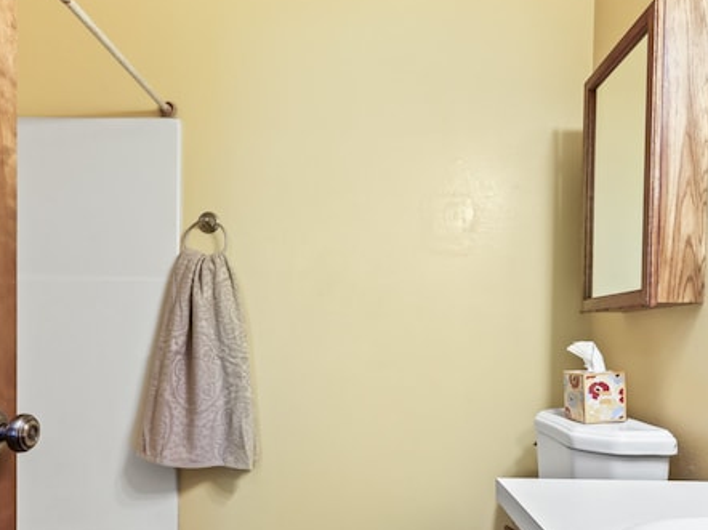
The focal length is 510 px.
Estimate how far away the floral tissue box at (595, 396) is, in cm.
123.0
